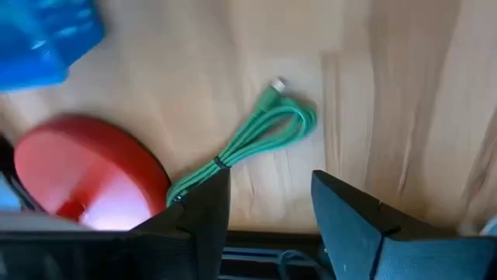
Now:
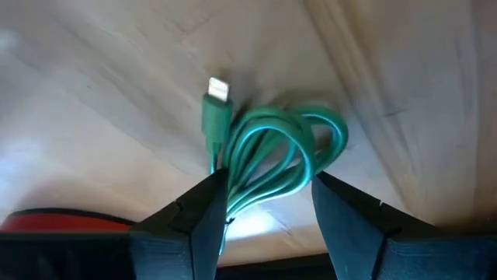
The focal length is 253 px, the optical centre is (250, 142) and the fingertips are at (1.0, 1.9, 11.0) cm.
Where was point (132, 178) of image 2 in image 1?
[184, 117]
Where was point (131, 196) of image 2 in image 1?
[171, 130]
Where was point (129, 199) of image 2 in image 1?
[167, 132]
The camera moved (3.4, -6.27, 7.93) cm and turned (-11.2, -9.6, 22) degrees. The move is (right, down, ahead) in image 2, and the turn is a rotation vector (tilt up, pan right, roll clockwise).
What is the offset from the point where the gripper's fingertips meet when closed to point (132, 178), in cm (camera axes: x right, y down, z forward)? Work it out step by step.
Match in image 1: (184, 117)
Lens distortion: small
Corrected for the turn = (184, 117) rotated by (11.2, 9.6, -22) degrees = (212, 87)
Disparity in y = 87 - 178 = -91 px
Pixels from centre = 87 - 142 = -55 px
Depth = (focal length · move down - pixels from centre · move ahead) / disparity = (253 · (-6.27) - (-55) · 7.93) / (-91) = (-1586.31 - (-436.15)) / (-91) = -1150.16 / (-91) = 12.6 cm
Right of the camera = (x - centre x) · depth / focal length = (132 - 250) · 12.6 / 253 = -5.9 cm
Down from the camera = (y - centre y) · depth / focal length = (178 - 142) · 12.6 / 253 = 1.8 cm
From the fingertips = (right, down, depth) - fingertips = (-5.9, 1.8, 12.6) - (1.0, 1.9, 11.0) = (-6.9, -0.1, 1.6) cm
Would closing now pinch that exact spot? no
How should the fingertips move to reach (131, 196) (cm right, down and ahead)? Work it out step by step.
Match in image 1: (171, 130)
Lens distortion: small
Corrected for the turn = (171, 130) rotated by (11.2, 9.6, -22) degrees = (206, 104)
Disparity in y = 104 - 196 = -92 px
Pixels from centre = 104 - 142 = -38 px
Depth = (focal length · move down - pixels from centre · move ahead) / disparity = (253 · (-6.27) - (-38) · 7.93) / (-92) = (-1586.31 - (-301.34)) / (-92) = -1284.97 / (-92) = 14.0 cm
Right of the camera = (x - centre x) · depth / focal length = (131 - 250) · 14.0 / 253 = -6.6 cm
Down from the camera = (y - centre y) · depth / focal length = (196 - 142) · 14.0 / 253 = 3.0 cm
From the fingertips = (right, down, depth) - fingertips = (-6.6, 3.0, 14.0) - (1.0, 1.9, 11.0) = (-7.6, 1.1, 3.0) cm
Would closing now pinch that exact spot? no
